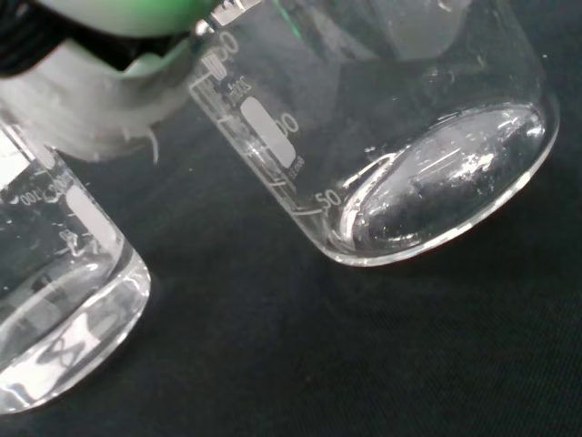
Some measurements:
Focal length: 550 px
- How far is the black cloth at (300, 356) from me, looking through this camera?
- 0.119m
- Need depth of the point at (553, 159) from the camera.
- 0.135m
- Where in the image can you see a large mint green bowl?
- not in frame
